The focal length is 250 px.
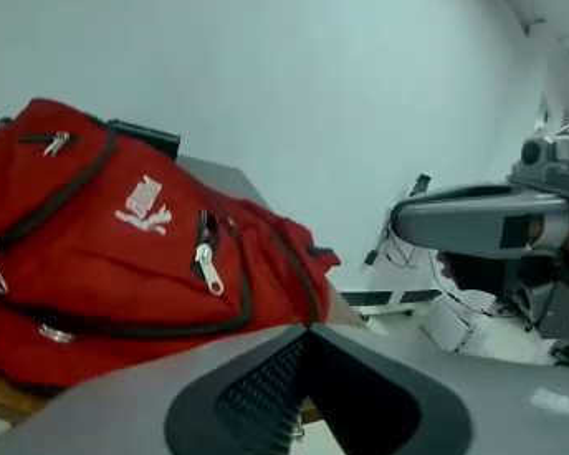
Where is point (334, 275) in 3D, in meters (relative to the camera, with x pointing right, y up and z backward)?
(0.310, -0.300, -1.517)

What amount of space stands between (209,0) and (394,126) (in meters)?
1.067

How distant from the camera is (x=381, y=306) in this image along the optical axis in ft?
5.717

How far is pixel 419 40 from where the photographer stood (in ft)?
3.398

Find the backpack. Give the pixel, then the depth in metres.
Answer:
(80, 242), 0.158 metres

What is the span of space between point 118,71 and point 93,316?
1005 mm

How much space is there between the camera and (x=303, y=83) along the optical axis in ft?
3.203

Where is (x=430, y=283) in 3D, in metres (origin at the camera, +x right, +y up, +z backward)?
(1.182, -0.474, -1.831)

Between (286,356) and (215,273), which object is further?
(215,273)

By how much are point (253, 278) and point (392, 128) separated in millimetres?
1262

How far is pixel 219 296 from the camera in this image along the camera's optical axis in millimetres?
209

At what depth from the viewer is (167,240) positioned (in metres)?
0.203

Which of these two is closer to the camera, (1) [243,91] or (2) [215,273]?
(2) [215,273]

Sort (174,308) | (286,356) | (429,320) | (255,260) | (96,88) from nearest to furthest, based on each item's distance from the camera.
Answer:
(286,356)
(174,308)
(255,260)
(96,88)
(429,320)

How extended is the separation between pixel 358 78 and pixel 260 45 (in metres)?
0.486

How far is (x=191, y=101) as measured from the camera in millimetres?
877

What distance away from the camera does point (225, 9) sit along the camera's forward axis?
0.756 meters

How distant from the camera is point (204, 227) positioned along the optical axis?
245 mm
